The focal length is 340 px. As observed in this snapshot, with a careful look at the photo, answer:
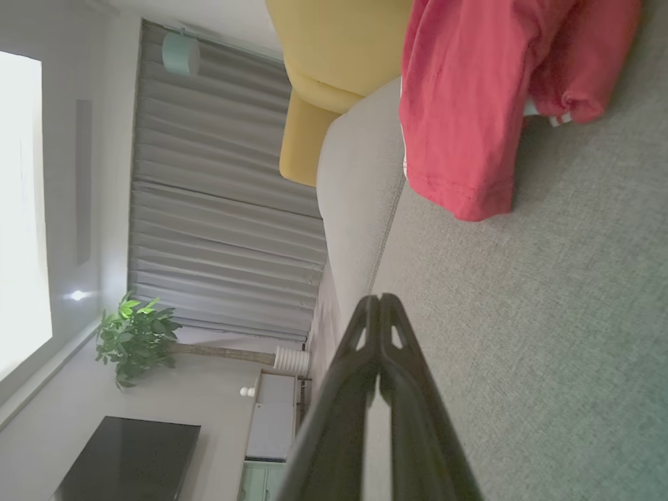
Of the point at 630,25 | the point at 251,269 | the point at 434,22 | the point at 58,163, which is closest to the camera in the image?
the point at 630,25

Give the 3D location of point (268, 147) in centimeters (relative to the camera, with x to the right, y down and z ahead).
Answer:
(-64.3, -103.6, 365.3)

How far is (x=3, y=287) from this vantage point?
2.46 metres

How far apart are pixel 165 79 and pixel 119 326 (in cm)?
229.4

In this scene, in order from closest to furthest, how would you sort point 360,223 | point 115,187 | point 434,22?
1. point 434,22
2. point 360,223
3. point 115,187

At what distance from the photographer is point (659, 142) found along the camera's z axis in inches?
4.33

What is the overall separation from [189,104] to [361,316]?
390.9 cm

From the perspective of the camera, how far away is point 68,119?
2.91m

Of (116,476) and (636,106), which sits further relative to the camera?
(116,476)

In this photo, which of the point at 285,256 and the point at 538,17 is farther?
the point at 285,256

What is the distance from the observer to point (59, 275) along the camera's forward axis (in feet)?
10.37

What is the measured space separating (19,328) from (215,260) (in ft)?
5.58

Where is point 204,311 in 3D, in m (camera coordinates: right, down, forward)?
(-1.483, 0.714, 4.119)

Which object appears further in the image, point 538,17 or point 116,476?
point 116,476

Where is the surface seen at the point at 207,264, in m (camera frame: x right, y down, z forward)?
(-1.381, 0.159, 3.968)

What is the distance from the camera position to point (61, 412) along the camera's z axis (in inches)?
106.19

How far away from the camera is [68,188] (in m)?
3.07

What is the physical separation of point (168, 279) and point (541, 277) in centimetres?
429.3

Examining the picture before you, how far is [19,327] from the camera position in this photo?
264.5 centimetres

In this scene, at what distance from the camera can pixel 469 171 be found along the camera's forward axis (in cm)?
17.8

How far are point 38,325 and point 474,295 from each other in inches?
141.13

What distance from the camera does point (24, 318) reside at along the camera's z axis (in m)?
2.67

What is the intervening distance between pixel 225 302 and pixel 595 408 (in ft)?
13.96
